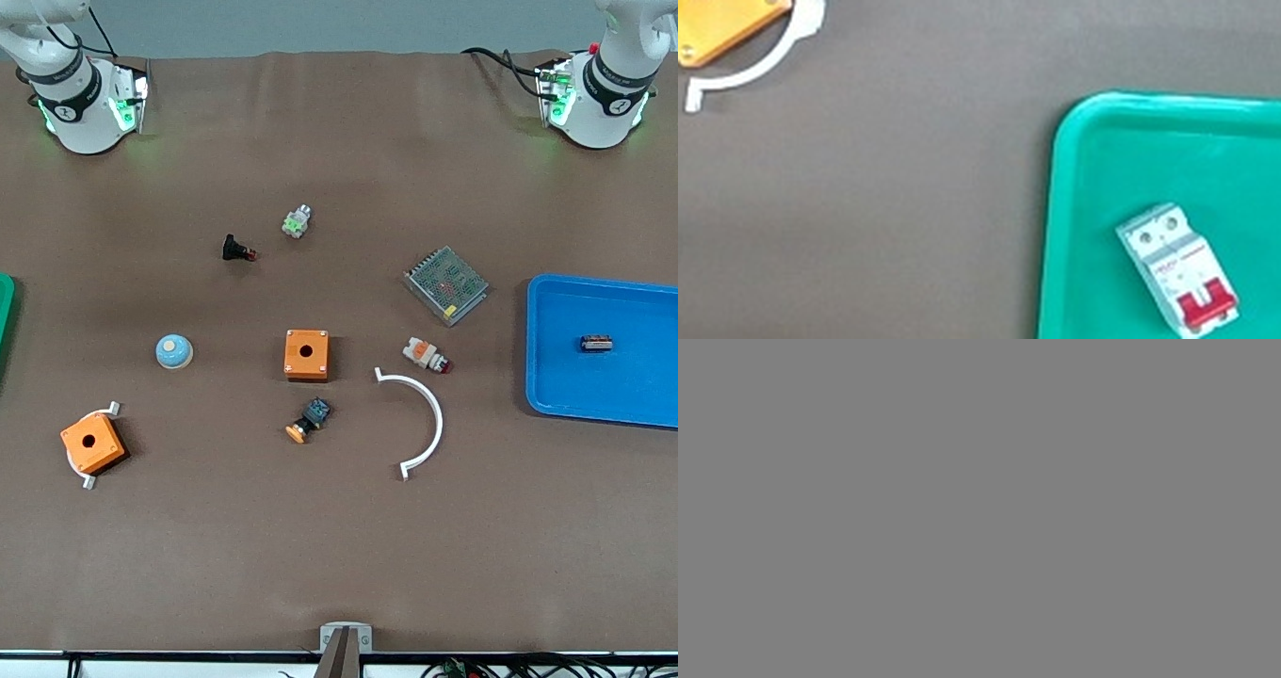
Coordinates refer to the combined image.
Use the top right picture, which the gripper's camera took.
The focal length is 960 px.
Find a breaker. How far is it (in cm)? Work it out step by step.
Pixel: (1178, 273)
Edges: (1147, 212), (1214, 328)
Size in the image = √((1214 - 1147)² + (328 - 212)²) = 134 px
Real size ≈ 7.8 cm
Distance from the camera = focal length × real size / size in the image = 960 × 7.8 / 134 = 55.9 cm
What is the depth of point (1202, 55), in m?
0.592
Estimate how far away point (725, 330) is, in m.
0.636
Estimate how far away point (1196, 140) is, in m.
0.598
